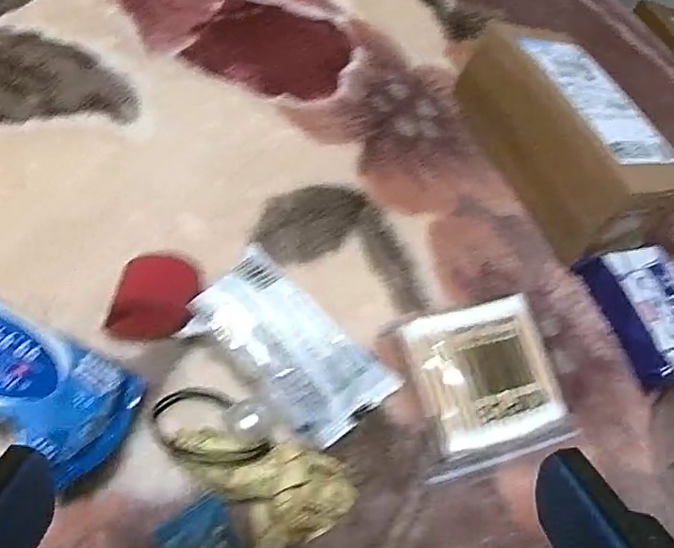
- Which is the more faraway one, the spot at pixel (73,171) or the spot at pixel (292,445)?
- I'd go with the spot at pixel (73,171).
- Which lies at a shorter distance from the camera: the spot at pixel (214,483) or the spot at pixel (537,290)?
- The spot at pixel (214,483) is in front.
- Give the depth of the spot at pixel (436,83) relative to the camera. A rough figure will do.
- Somewhere near 18 inches.
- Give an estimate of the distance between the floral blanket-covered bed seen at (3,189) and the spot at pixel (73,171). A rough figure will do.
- 2 inches or so.
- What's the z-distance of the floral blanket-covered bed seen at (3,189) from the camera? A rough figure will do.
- I'd estimate 12 inches.
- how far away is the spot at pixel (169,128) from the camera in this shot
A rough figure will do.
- The camera is 13 inches from the spot at pixel (169,128).
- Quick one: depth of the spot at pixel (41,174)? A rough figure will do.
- Looks like 12 inches.
